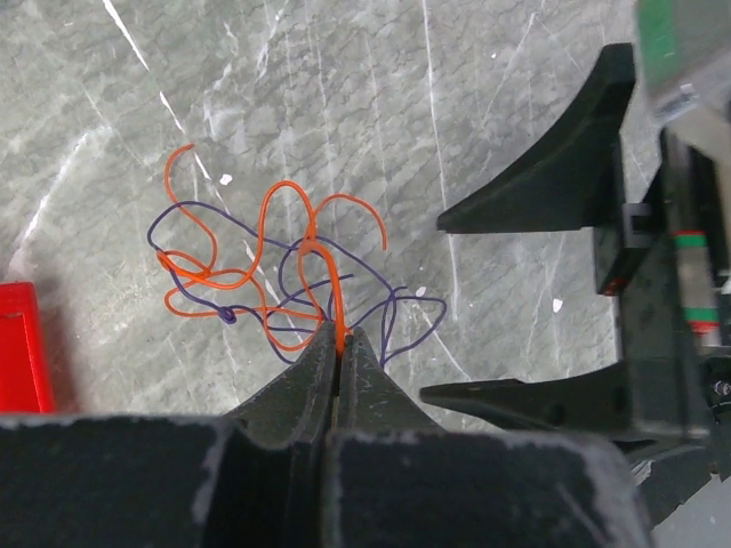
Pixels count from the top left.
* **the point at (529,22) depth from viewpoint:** 34.8 centimetres
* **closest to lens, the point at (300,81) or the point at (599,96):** the point at (599,96)
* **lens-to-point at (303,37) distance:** 30.7 centimetres
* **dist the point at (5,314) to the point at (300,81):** 20.6 centimetres
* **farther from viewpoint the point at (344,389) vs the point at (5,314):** the point at (5,314)
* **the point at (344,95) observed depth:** 31.5 centimetres
